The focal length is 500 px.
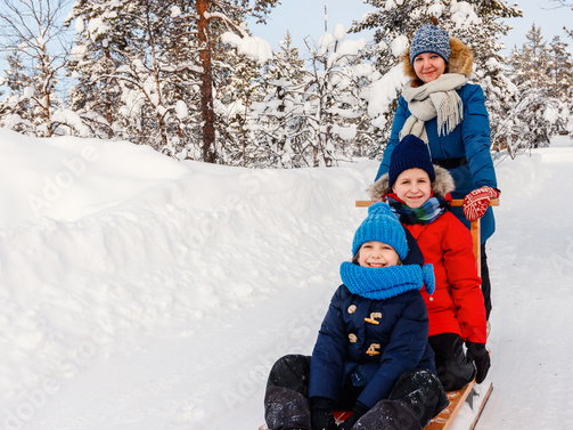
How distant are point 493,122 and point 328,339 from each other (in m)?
18.7

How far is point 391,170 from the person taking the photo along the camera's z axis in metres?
3.60

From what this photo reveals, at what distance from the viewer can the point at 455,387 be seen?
3.08 meters

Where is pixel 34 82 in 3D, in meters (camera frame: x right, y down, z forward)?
(-7.02, -3.76, 14.96)

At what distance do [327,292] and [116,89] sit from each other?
13610mm

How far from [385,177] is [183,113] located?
10.9 meters

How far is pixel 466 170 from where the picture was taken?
13.0ft

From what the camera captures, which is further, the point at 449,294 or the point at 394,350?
the point at 449,294

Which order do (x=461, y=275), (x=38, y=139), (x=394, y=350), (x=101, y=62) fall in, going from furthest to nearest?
(x=101, y=62) → (x=38, y=139) → (x=461, y=275) → (x=394, y=350)

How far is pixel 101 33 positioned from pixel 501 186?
12.8 m

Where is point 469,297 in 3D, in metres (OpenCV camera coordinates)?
(1.26, 0.56, 3.34)

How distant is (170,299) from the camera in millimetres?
5681

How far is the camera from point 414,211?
11.5 feet

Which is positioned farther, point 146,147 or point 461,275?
point 146,147

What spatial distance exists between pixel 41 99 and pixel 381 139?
10250 millimetres

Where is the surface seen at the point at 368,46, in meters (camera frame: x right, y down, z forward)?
(2.94, -5.98, 17.34)

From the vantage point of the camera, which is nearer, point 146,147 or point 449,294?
point 449,294

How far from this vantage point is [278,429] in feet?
8.02

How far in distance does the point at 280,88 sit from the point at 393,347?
19.1m

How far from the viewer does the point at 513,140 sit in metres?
31.8

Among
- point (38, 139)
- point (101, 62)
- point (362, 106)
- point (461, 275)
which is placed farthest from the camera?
point (362, 106)

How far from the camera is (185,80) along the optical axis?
13.9m

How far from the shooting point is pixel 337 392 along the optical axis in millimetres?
2813
